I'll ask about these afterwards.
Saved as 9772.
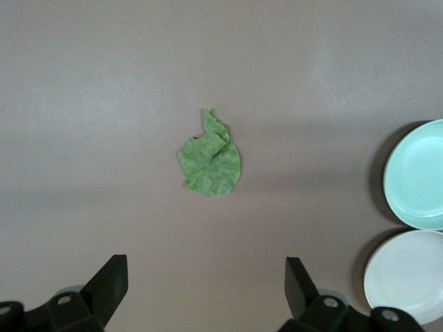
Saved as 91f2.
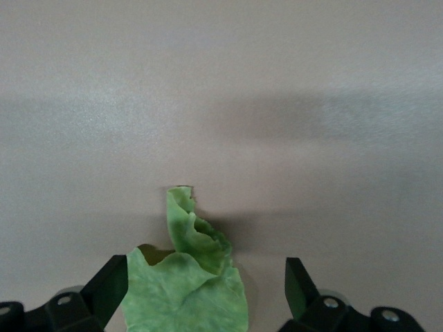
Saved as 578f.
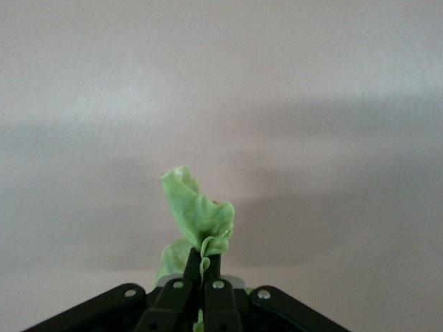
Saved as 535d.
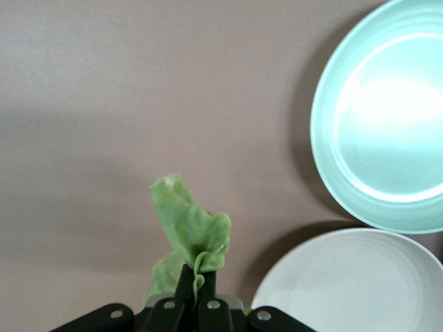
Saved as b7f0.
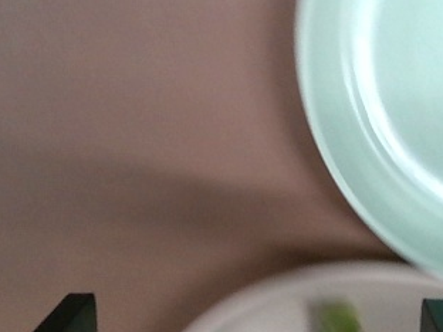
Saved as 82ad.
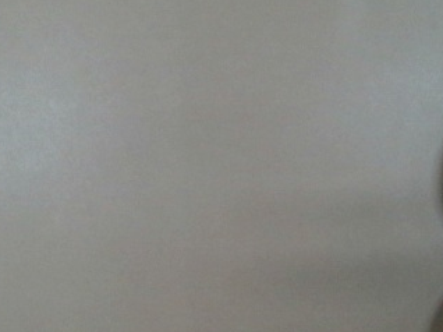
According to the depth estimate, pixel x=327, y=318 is 63 cm from the camera.
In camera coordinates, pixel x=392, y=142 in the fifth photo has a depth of 21 cm.
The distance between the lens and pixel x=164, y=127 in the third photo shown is 24 cm.
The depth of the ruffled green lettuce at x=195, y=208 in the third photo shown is 14 cm.
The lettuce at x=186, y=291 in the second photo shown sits 19 cm from the camera.
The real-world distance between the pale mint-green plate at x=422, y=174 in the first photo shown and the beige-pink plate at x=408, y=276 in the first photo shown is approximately 20 cm.
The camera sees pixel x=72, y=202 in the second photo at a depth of 20 cm.
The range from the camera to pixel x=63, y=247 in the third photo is 27 cm.
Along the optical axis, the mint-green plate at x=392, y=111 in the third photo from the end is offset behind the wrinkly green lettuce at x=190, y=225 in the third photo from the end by 12 cm.
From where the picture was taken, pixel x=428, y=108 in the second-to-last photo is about 21 cm away.
